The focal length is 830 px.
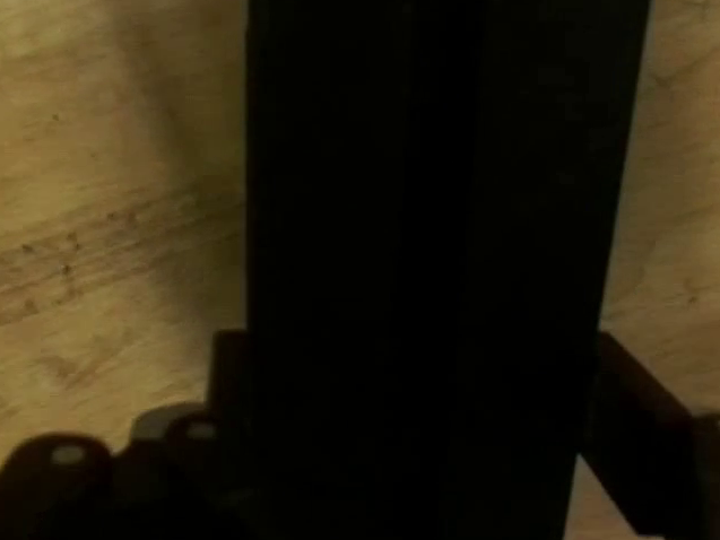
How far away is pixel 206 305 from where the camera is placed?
225mm

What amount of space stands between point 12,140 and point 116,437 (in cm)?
9.0

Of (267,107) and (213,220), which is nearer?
(267,107)

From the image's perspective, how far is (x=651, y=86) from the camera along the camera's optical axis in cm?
21.9

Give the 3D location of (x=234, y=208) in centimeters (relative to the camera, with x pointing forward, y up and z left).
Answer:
(21.8, 1.6, 3.4)

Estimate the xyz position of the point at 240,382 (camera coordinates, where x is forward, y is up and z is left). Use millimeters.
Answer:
(137, -19, 20)

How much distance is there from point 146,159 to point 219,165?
0.063 feet

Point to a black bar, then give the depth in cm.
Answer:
[439,190], 16.0 cm

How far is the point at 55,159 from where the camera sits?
0.208 metres

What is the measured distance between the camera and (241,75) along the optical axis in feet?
0.676

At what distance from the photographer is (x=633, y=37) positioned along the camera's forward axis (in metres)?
0.146

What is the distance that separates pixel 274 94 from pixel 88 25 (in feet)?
0.250

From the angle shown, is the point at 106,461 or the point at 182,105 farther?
the point at 182,105

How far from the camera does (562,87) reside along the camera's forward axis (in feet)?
0.484

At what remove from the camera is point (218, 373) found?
14.0 centimetres

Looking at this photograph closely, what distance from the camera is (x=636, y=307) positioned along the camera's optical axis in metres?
0.239

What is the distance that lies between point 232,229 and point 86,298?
45 millimetres

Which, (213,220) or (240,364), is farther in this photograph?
(213,220)
